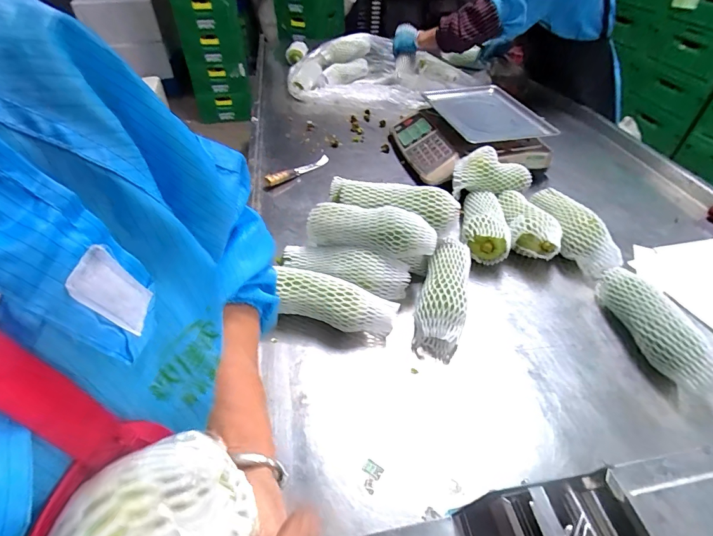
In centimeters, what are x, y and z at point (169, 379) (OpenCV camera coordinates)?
(-10.2, 6.0, 20.3)

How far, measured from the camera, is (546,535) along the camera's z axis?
280 mm

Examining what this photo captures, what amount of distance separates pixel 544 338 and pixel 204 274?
581mm

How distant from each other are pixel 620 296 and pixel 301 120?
3.226ft

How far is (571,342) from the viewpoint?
61.1 centimetres

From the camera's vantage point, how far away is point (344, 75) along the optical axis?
1339 mm

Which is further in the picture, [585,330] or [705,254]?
[705,254]

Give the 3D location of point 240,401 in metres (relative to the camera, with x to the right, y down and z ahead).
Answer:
(-0.084, 0.096, 0.270)

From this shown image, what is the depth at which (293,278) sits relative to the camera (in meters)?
0.61

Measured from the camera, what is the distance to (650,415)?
0.53 metres

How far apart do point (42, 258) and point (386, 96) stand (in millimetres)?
1227

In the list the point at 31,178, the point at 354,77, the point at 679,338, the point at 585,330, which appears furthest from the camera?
the point at 354,77

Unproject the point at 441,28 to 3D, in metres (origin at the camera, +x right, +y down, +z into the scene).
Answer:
(0.258, -0.723, 1.133)

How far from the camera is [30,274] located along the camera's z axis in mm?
135

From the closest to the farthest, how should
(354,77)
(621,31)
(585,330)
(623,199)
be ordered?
(585,330) < (623,199) < (354,77) < (621,31)

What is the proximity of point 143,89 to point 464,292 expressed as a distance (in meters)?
0.51

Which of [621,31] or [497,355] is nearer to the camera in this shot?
[497,355]

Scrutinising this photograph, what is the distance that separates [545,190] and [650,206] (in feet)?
0.94

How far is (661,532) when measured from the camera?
28.5 cm

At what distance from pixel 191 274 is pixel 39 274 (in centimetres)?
7.7

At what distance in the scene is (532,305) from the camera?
0.67 metres

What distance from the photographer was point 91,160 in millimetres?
158
